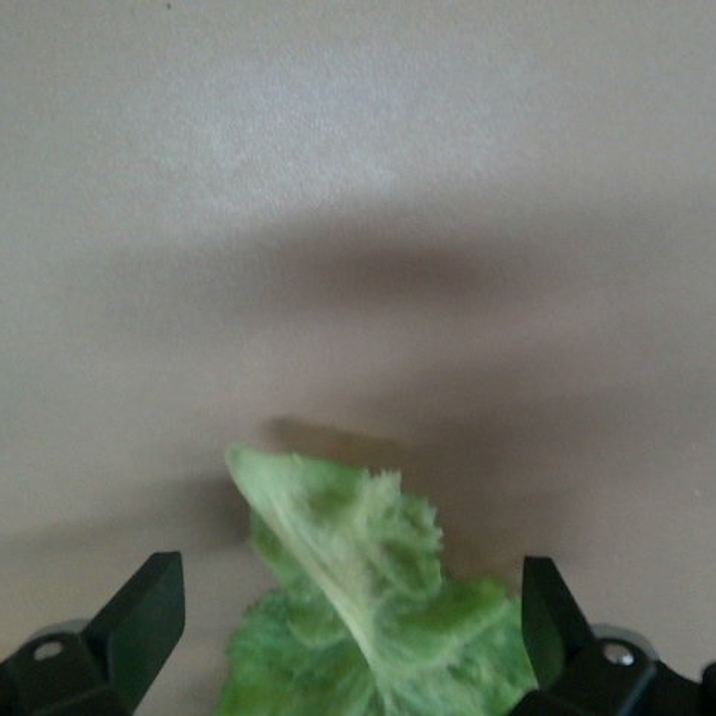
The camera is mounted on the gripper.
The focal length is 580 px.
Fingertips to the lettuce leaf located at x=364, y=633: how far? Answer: 31 mm
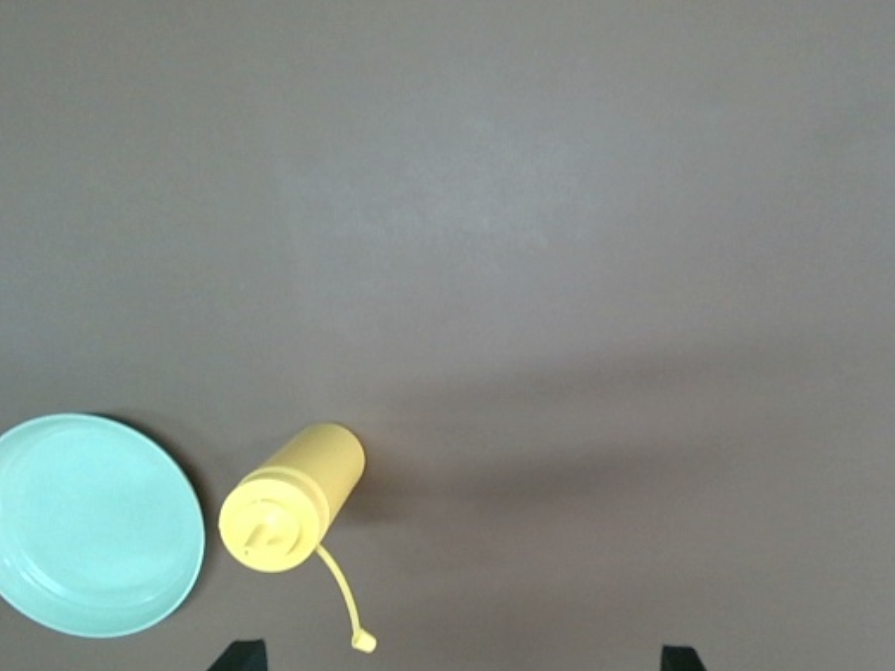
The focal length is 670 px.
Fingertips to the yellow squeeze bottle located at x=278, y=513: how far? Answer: 278 mm
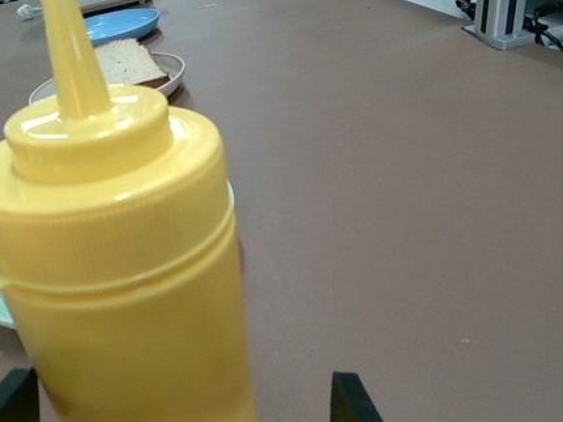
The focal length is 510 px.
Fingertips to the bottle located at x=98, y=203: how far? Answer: 89 mm
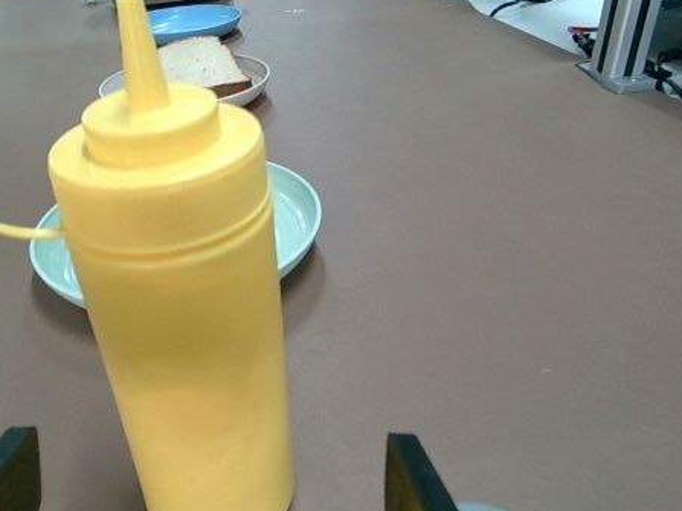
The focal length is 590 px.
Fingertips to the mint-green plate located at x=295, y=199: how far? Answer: 288 mm
